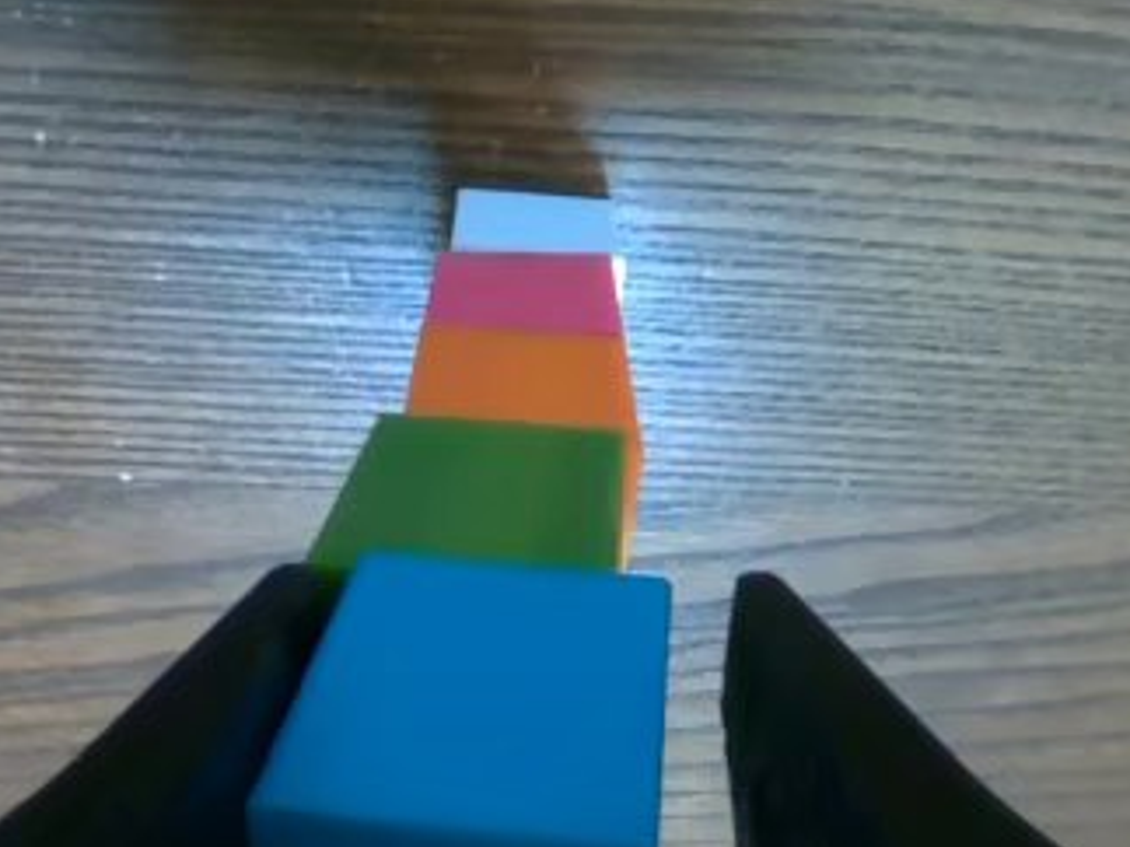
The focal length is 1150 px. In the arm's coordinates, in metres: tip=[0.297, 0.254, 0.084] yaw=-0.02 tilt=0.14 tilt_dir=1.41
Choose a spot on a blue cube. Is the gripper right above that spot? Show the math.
Blue cube: pixel (467, 761)
Where the gripper would land: (518, 250)
Gap right in the image ≈ -0.004 m
Gap up in the image ≈ 0.008 m, ignoring height (the point only appears below the landing spot because of the viewpoint)
Image right, in the arm's axes = (cos(yaw), sin(yaw)) = (cos(-0.02), sin(-0.02)) = (1.000, -0.020)
Image up, in the arm's axes = (-sin(yaw), cos(yaw)) = (0.020, 1.000)
Move = gap right · image right + gap up · image up = -0.004 · (1.000, -0.020) + 0.008 · (0.020, 1.000) = (-0.004, 0.008) m
Goal = tip + move = (0.297, 0.254) + (-0.004, 0.008) = (0.293, 0.262) m
Length of the move = √((-0.004)² + 0.008²) = 0.009 m
Lined up (within 0.02 m)? 0.009 < 0.02, so yes
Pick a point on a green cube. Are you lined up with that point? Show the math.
Green cube: pixel (474, 491)
Where the gripper would land: (518, 250)
Gap right in the image ≈ -0.005 m
Gap up in the image ≈ 0.008 m, ignoring height (the point only appears below the landing spot because of the viewpoint)
Image right, in the arm's axes = (cos(yaw), sin(yaw)) = (cos(-0.02), sin(-0.02)) = (1.000, -0.020)
Image up, in the arm's axes = (-sin(yaw), cos(yaw)) = (0.020, 1.000)
Move = gap right · image right + gap up · image up = -0.005 · (1.000, -0.020) + 0.008 · (0.020, 1.000) = (-0.005, 0.008) m
Goal = tip + move = (0.297, 0.254) + (-0.005, 0.008) = (0.292, 0.262) m
Length of the move = √((-0.005)² + 0.008²) = 0.009 m
Lined up (within 0.02 m)? 0.009 < 0.02, so yes
